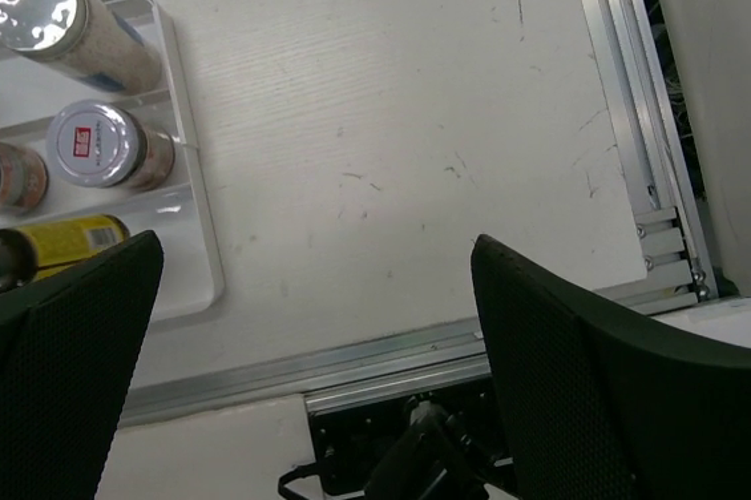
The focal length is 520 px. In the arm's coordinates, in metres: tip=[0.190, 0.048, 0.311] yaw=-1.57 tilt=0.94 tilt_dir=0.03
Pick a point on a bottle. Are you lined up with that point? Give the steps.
Bottle: at (45, 17)
Where the gripper would land if lowered straight down: (342, 224)
Error right in the picture ≈ -0.174 m
Error up in the picture ≈ 0.125 m
Picture right, in the arm's axes = (cos(yaw), sin(yaw)) = (cos(-1.57), sin(-1.57)) = (0.001, -1.000)
Picture up, in the arm's axes = (-sin(yaw), cos(yaw)) = (1.000, 0.001)
Move = error right × picture right + error up × picture up = -0.174 × (0.001, -1.000) + 0.125 × (1.000, 0.001) = (0.125, 0.174) m
Target = tip + move = (0.190, 0.048) + (0.125, 0.174) = (0.315, 0.222) m
Length of the move = √(0.125² + 0.174²) = 0.214 m
Lined up (within 0.02 m)? 0.214 ≥ 0.02, so no
